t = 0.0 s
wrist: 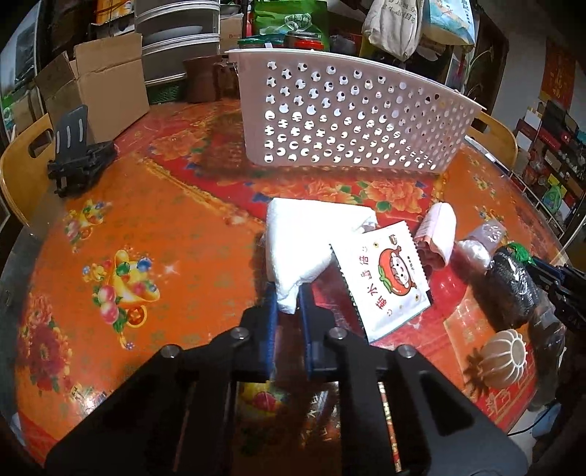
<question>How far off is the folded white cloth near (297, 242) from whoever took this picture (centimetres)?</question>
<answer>12.9 centimeters</answer>
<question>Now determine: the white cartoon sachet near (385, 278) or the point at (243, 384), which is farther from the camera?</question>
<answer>the white cartoon sachet near (385, 278)</answer>
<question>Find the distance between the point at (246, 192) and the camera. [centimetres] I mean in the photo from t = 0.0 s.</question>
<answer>20.8 centimeters</answer>
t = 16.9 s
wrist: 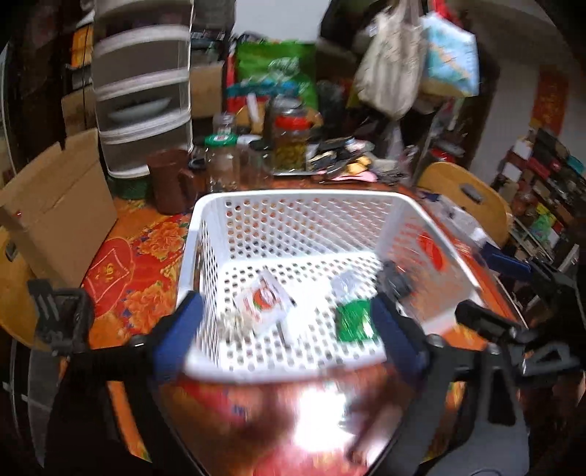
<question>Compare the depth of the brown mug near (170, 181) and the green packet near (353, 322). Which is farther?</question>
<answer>the brown mug</answer>
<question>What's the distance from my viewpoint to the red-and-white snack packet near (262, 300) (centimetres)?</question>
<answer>27.9 centimeters</answer>
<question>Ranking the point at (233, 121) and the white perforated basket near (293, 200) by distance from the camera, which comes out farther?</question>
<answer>the point at (233, 121)</answer>
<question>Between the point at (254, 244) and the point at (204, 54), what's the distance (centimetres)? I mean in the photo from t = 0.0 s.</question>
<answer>55.7 centimeters</answer>
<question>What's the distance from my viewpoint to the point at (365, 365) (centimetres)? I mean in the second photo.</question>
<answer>23.1 centimeters</answer>
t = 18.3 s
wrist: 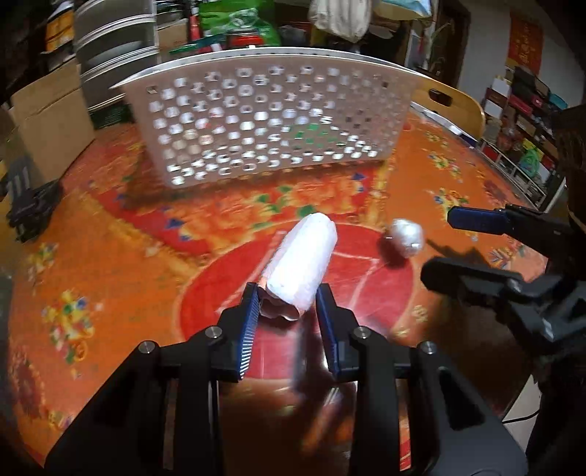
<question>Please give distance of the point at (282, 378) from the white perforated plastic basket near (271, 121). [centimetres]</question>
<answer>18.7 centimeters</answer>
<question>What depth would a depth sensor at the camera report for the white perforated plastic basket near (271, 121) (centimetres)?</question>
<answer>17.1 centimeters</answer>
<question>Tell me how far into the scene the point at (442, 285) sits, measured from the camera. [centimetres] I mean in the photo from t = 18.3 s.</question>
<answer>9.0 centimeters</answer>
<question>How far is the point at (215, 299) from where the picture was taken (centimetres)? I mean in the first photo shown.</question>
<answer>13.4 centimeters</answer>
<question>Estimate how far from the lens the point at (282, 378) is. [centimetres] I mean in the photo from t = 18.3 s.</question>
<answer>11.0 centimeters</answer>
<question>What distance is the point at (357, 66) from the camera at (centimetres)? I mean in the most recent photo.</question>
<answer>14.2 centimeters</answer>
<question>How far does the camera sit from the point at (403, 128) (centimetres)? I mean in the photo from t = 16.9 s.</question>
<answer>83.6 centimeters</answer>
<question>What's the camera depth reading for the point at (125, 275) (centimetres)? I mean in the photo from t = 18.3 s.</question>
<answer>14.6 centimeters</answer>
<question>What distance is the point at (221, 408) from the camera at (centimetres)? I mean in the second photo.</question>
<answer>18.1 centimeters</answer>
